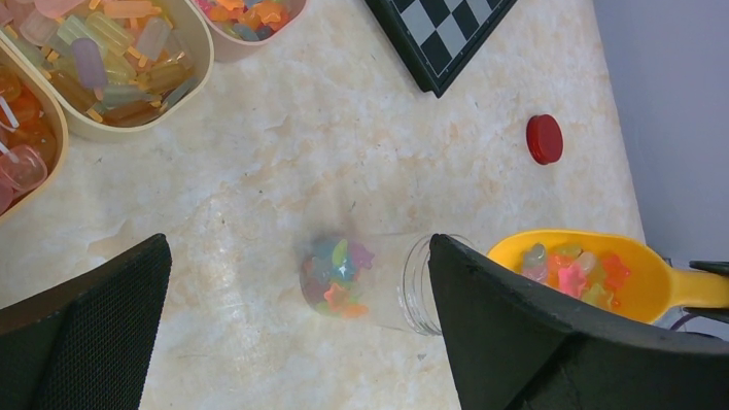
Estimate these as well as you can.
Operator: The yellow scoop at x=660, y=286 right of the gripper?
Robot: Yes
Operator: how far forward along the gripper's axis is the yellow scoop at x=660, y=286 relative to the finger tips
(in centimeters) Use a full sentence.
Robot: Depth-wise, along the approach, the yellow scoop at x=660, y=286 lies in front of the fingers by 4.7cm.
